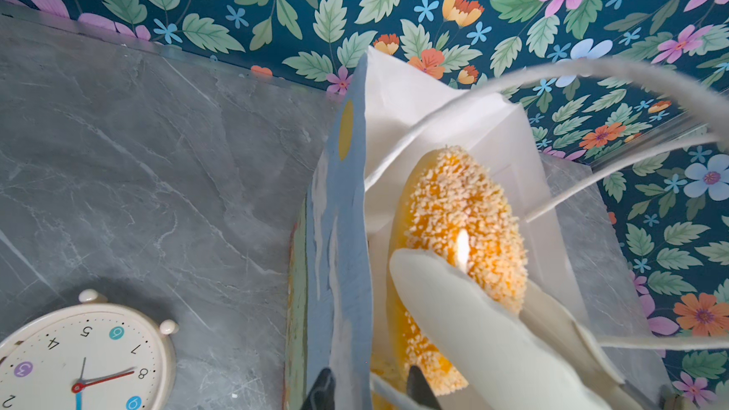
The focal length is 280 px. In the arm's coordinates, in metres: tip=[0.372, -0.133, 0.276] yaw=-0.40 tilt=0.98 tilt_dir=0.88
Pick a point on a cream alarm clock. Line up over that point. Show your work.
Cream alarm clock: pixel (82, 372)
Going straight down, the gripper lands at: (303, 379)
Offset right in the picture ≈ -0.160 m
Offset up in the picture ≈ 0.005 m
Picture right, in the arm's axes = (cos(yaw), sin(yaw)) = (cos(-0.40), sin(-0.40)) = (0.921, -0.389)
Picture up, in the arm's axes = (-sin(yaw), cos(yaw)) = (0.389, 0.921)
Move = offset right × picture right + offset up × picture up = -0.160 × (0.921, -0.389) + 0.005 × (0.389, 0.921) = (-0.145, 0.067) m
New position = tip + move = (0.372, -0.133) + (-0.145, 0.067) = (0.227, -0.066) m
Length of the move = √((-0.145)² + 0.067²) = 0.160 m
Lined up already (within 0.02 m)? 0.160 ≥ 0.02, so no
